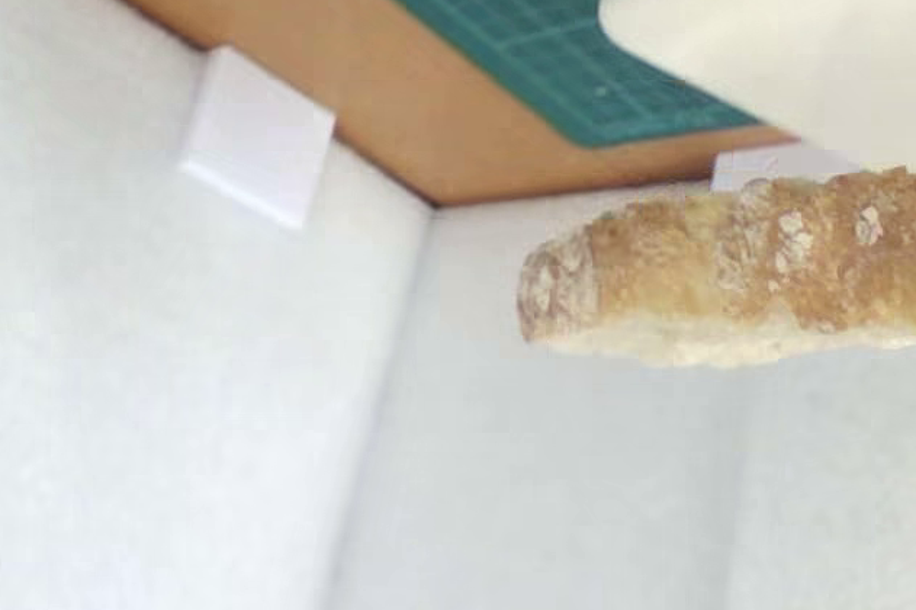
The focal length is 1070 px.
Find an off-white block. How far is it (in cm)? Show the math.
Location: (262, 131)
Endpoints: (227, 195), (285, 85)
Span in pixels = sqrt((285 - 227)^2 + (195 - 85)^2) = 124 px
Real span ≈ 6.9 cm
Distance = focal length * real span / span in pixels = 1070 * 6.9 / 124 = 59.5 cm
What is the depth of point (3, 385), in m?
0.475
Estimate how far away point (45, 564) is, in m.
0.486
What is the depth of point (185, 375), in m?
0.535
